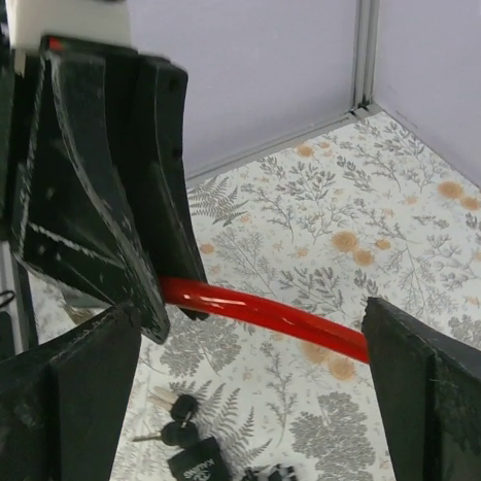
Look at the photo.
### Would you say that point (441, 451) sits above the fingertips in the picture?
No.

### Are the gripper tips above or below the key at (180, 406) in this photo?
Above.

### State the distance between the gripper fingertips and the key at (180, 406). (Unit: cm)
Approx. 42.1 centimeters.

